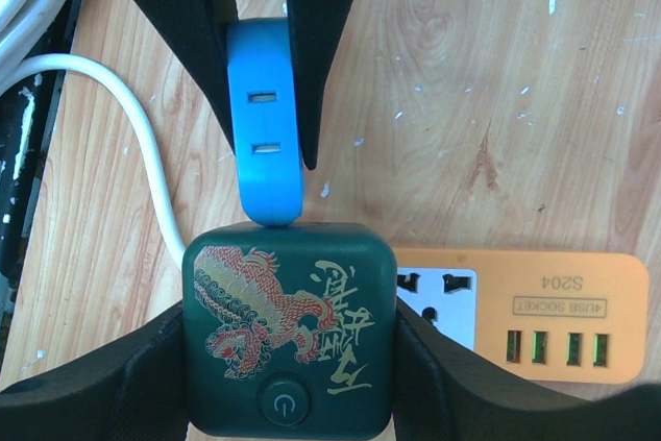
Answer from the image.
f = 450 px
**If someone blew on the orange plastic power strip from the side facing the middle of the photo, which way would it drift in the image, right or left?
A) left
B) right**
B

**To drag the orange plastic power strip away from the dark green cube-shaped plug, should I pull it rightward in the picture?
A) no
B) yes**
B

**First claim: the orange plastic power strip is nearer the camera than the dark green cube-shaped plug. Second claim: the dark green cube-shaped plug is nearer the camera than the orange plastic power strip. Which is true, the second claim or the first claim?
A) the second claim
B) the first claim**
A

